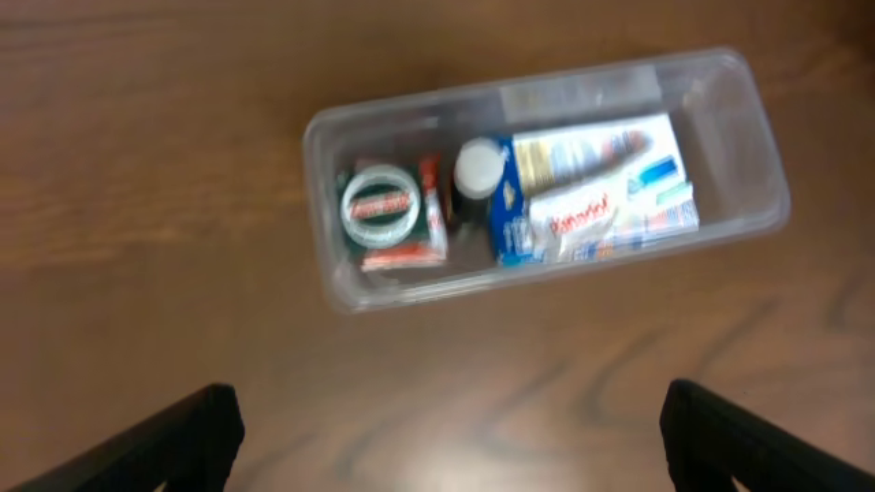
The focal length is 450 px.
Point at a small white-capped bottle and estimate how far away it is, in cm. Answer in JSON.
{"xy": [477, 170], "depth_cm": 28.8}
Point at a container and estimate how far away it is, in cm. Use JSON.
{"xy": [725, 82], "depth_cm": 33.7}
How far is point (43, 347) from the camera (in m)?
0.361
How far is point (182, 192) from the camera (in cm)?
38.6
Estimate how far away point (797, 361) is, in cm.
38.6
